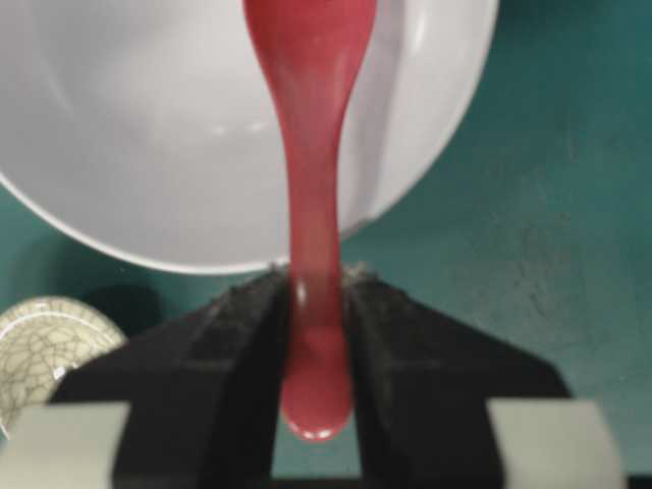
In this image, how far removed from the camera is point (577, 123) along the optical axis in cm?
23.3

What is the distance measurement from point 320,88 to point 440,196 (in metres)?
0.093

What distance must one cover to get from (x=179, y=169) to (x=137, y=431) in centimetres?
15.8

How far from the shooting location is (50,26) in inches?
8.10

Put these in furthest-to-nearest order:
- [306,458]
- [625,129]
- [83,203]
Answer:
1. [306,458]
2. [625,129]
3. [83,203]

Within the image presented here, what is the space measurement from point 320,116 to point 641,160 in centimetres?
13.4

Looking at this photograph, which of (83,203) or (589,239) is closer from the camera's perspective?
(83,203)

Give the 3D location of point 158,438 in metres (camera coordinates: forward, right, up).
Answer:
(0.071, -0.017, -0.020)

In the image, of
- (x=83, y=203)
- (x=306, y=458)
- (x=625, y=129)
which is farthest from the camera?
(x=306, y=458)

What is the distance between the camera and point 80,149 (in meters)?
0.205

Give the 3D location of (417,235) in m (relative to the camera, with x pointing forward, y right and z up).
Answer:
(0.248, 0.036, 0.007)

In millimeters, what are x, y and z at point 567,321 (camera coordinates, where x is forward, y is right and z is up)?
(252, 94, -26)

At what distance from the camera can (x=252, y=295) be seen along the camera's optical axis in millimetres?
127

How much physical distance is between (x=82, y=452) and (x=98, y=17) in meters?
0.182

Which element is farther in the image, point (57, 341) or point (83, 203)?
point (57, 341)

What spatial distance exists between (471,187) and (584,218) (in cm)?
4.3

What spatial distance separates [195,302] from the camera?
26.0 cm

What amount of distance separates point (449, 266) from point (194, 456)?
7.58 inches

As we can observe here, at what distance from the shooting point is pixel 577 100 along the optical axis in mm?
231

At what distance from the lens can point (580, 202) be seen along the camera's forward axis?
24.0cm

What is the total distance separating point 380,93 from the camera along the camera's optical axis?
207 millimetres

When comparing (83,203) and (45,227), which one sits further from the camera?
(45,227)

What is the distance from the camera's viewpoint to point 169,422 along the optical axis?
0.073 metres
